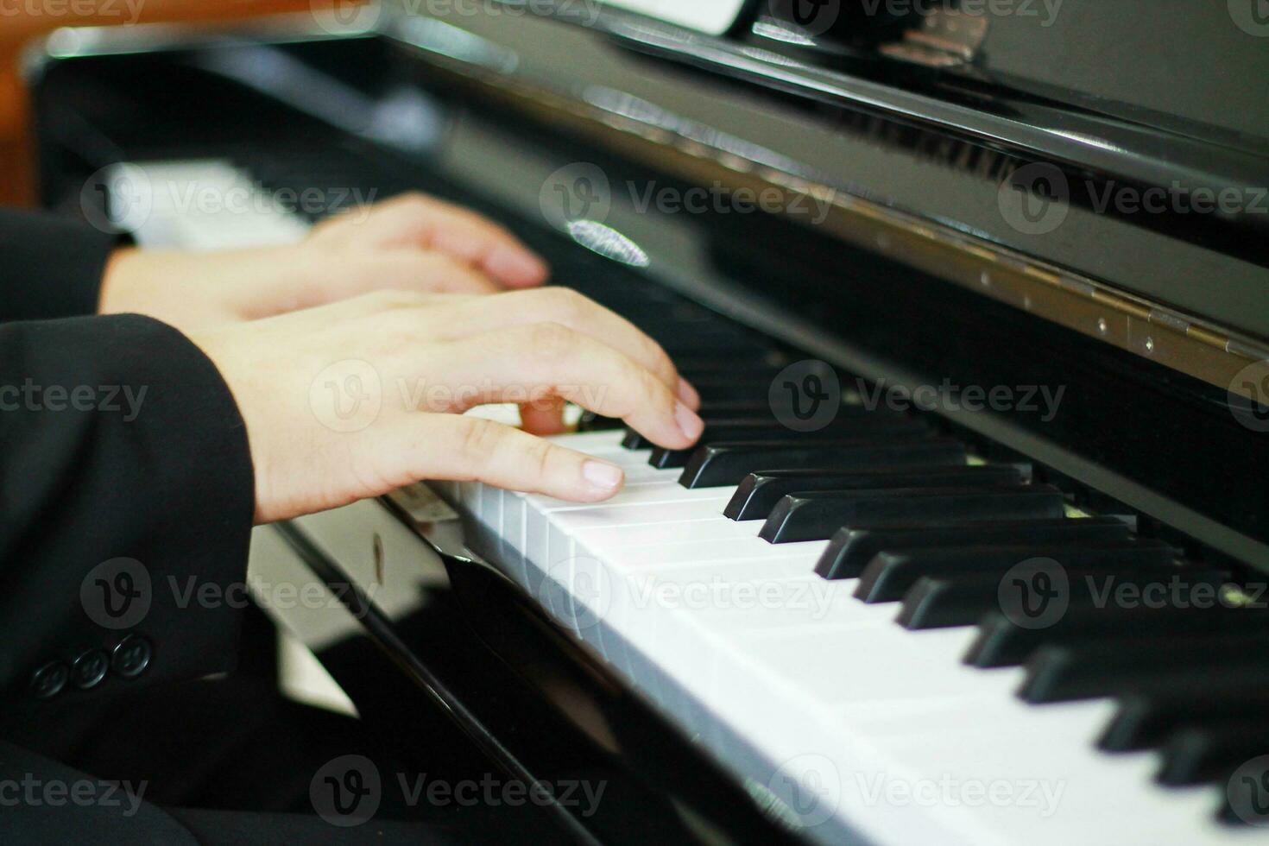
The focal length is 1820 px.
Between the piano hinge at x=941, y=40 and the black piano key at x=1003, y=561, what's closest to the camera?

black piano key

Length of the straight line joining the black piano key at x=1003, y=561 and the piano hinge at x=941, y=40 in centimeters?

21.7

